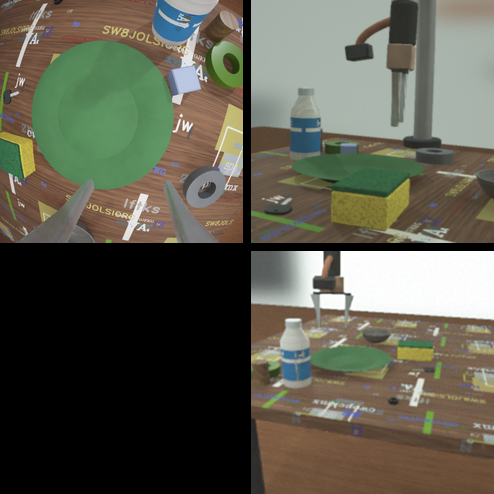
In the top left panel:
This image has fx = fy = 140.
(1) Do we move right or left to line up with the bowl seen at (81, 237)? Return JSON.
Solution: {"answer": "left"}
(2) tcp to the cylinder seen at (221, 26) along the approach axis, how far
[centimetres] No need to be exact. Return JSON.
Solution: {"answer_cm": 4}
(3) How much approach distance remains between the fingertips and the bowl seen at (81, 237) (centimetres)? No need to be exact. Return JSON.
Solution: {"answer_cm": 6}
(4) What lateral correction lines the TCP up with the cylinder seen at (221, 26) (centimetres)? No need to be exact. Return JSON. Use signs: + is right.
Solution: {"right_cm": 12}
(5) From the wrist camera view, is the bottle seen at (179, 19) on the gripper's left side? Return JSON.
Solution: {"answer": false}
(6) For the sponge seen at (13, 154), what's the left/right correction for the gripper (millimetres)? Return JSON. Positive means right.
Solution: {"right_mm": -184}
